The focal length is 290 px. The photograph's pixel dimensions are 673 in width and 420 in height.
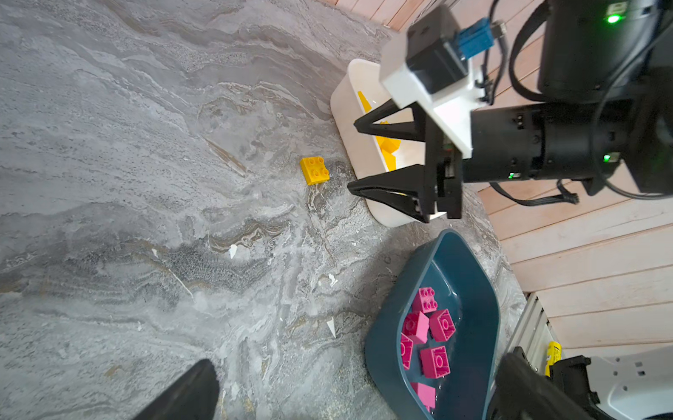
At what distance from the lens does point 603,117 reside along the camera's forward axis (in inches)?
7.31

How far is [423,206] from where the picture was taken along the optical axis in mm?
231

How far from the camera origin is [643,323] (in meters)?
0.57

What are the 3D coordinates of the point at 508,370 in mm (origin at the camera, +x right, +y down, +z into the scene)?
(53, 46, 83)

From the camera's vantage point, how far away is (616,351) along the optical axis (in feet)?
2.02

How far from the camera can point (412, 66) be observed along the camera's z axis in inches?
6.29

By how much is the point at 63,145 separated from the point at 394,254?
36.8cm

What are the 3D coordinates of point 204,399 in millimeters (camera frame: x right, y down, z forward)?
(-39, 53, 89)

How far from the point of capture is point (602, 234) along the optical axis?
1.922ft

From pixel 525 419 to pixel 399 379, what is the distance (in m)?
0.22

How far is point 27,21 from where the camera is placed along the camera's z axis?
0.25 m

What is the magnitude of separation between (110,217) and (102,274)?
42mm

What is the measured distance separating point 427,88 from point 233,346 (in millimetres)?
246

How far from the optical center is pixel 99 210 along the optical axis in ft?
0.77

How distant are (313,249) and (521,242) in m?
0.62

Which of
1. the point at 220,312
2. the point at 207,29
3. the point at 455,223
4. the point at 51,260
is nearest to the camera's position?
the point at 51,260

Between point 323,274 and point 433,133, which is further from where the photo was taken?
point 323,274

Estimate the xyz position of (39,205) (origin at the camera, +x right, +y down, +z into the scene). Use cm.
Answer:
(-20.6, -0.3, 21.5)

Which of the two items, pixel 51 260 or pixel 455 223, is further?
pixel 455 223

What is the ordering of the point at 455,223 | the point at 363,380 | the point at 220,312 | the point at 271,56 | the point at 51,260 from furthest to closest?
the point at 455,223
the point at 271,56
the point at 363,380
the point at 220,312
the point at 51,260

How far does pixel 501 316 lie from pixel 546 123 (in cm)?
48.8

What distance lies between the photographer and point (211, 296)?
0.26m

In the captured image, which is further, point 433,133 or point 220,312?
point 220,312
